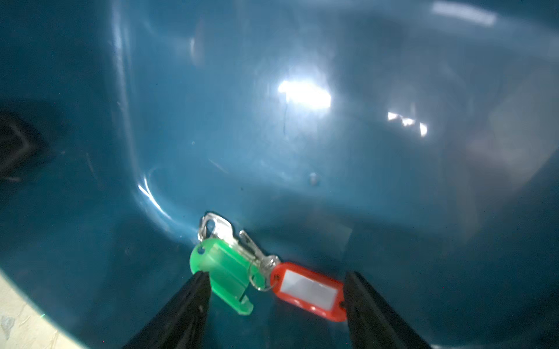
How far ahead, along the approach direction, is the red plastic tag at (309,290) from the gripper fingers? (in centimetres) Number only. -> 0.7
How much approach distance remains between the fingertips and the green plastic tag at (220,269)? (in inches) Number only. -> 0.4
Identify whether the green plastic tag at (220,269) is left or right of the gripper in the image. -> left
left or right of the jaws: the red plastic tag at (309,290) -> right
